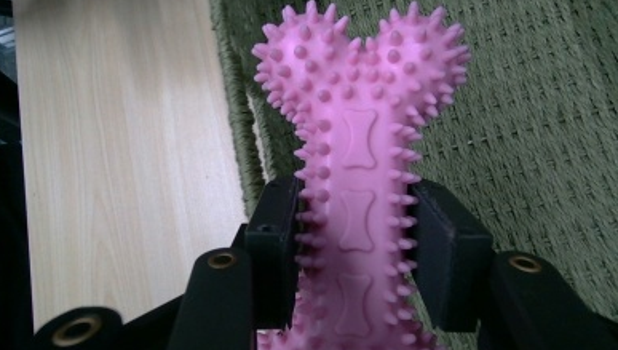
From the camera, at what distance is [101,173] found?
30.4cm

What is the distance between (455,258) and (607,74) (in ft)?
0.86

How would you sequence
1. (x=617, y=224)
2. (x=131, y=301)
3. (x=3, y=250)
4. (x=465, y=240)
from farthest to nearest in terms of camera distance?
(x=3, y=250) → (x=131, y=301) → (x=617, y=224) → (x=465, y=240)

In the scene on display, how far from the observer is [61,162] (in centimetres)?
31.5

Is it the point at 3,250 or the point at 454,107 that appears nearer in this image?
the point at 454,107

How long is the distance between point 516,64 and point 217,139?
0.774ft

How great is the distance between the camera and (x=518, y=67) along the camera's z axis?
0.25 m

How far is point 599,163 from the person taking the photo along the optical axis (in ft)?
0.74

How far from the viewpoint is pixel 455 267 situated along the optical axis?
0.07 metres

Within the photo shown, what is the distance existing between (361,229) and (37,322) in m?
0.33

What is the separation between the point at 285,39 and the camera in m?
0.08

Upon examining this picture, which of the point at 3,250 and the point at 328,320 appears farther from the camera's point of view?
the point at 3,250

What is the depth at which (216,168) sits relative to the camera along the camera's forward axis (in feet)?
0.93

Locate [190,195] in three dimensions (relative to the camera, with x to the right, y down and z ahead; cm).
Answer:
(-9.5, 1.7, 28.3)

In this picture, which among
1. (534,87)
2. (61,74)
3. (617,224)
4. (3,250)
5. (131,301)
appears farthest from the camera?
(3,250)

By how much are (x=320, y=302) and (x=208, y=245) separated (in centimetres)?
21.5

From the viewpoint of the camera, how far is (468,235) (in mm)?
64

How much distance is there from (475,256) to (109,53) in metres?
0.37

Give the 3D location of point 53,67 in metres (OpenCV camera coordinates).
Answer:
(-0.247, -0.104, 0.340)

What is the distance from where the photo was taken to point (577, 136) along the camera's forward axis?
232 millimetres

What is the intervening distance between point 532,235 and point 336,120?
213mm

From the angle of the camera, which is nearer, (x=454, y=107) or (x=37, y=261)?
(x=454, y=107)

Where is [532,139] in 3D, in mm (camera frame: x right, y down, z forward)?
(155, -24, 236)
